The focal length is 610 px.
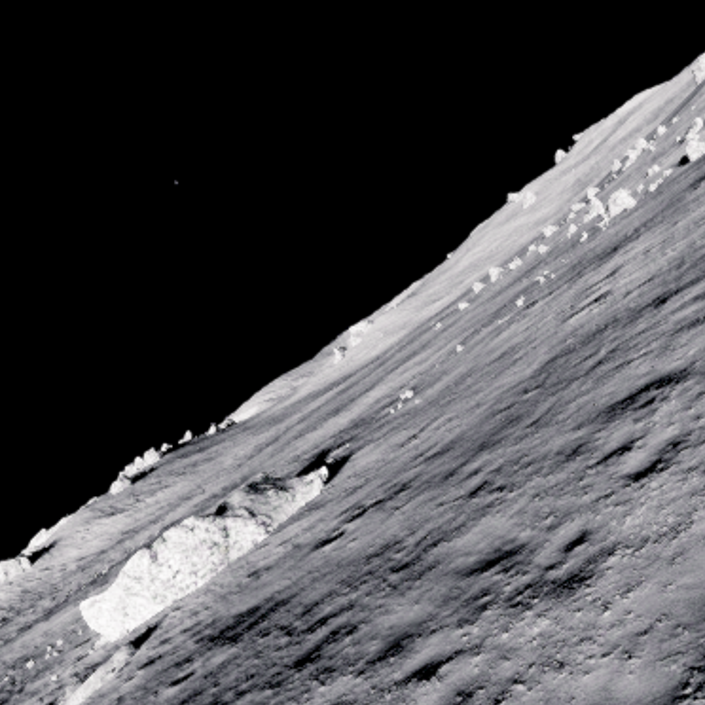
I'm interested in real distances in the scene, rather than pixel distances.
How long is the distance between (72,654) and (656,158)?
57.5m

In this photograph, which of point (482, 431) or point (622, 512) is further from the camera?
point (482, 431)

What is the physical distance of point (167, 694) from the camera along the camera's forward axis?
1212 cm

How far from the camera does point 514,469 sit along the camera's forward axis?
1039 cm

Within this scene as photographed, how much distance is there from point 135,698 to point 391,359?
50022 mm

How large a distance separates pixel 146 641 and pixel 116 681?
6.72 feet

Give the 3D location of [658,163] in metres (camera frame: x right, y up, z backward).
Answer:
(26.35, 15.87, -51.37)

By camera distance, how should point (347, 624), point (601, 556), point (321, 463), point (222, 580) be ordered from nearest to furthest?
point (601, 556) < point (347, 624) < point (222, 580) < point (321, 463)

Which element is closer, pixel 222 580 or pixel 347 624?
pixel 347 624

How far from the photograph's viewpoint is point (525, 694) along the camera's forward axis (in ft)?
16.1

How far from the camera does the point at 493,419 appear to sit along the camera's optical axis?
47.9ft

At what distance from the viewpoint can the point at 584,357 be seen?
1384 centimetres

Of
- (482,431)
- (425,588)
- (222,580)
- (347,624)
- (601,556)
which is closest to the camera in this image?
(601,556)

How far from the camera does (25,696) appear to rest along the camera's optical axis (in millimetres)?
22973

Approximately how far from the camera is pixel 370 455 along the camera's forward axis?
22944mm

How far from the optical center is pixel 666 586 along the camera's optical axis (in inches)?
195

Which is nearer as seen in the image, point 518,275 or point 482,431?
point 482,431

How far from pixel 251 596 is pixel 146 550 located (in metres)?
7.11

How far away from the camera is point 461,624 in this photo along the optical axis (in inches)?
268

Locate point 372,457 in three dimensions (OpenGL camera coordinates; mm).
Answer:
(821, -4023, -22323)

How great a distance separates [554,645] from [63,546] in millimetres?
85476

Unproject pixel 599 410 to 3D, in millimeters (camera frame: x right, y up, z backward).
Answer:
(4317, -1031, -10044)

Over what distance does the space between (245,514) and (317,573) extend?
9.49 m
